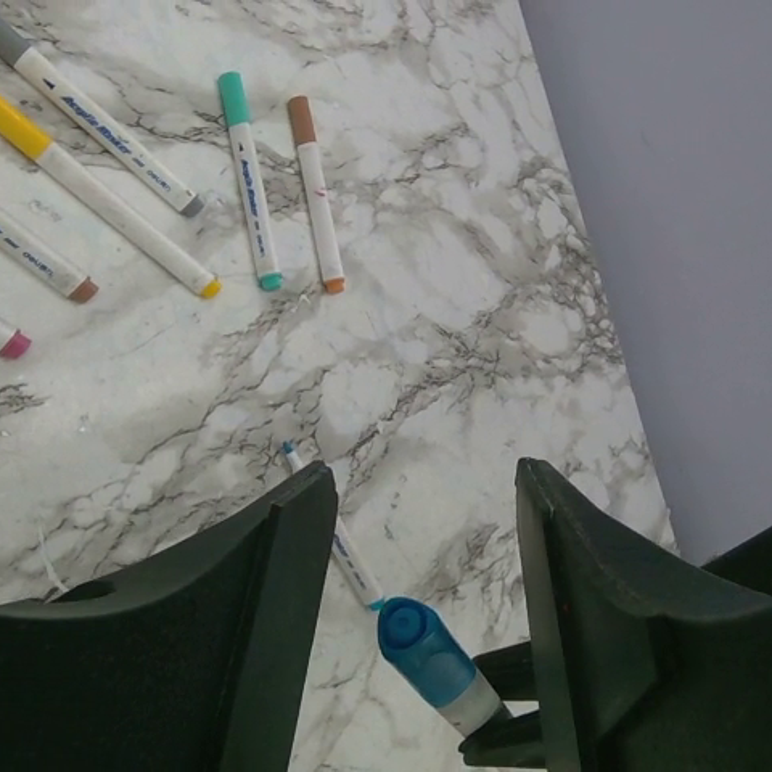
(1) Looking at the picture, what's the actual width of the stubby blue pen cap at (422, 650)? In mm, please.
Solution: 12 mm
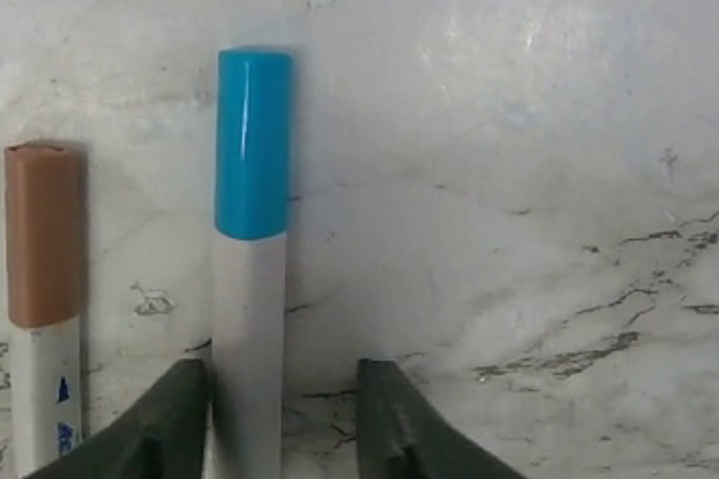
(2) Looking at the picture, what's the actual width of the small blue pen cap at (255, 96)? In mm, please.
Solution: 12 mm
